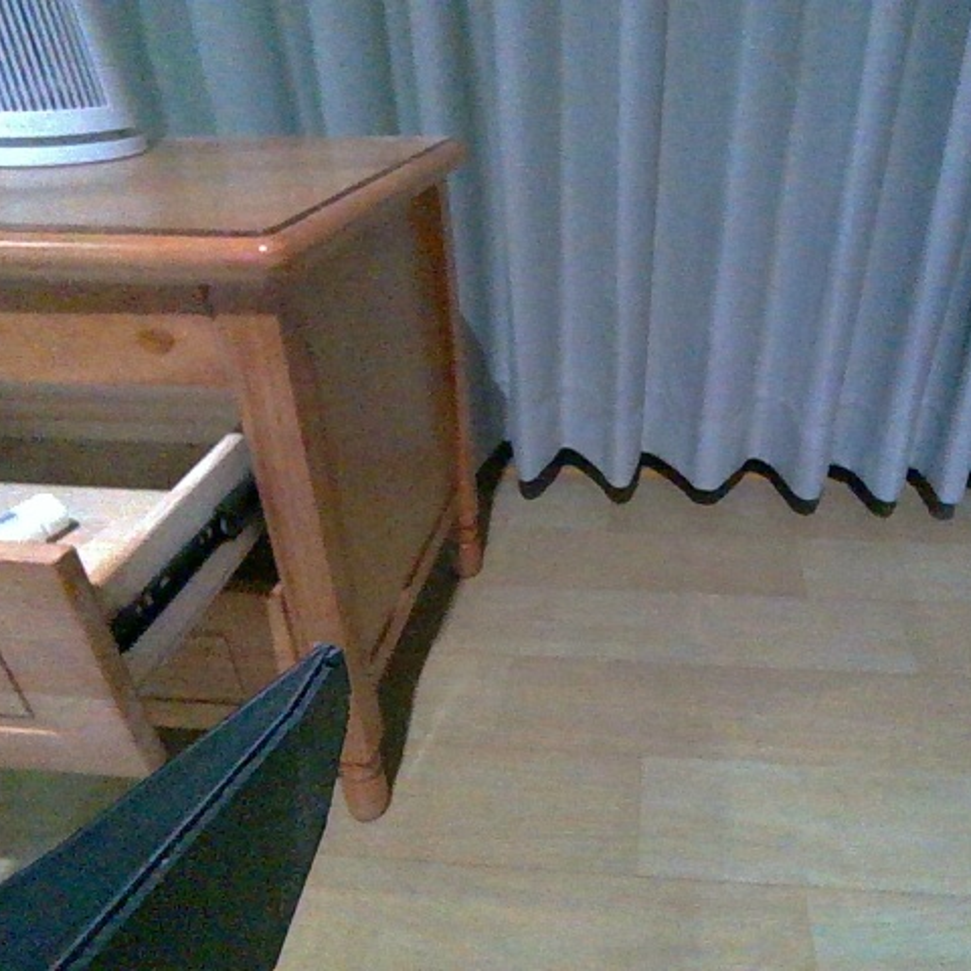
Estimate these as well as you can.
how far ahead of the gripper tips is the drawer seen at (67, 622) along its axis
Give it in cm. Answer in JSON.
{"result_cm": 19.9}
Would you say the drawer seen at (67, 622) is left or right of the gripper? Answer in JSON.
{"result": "left"}
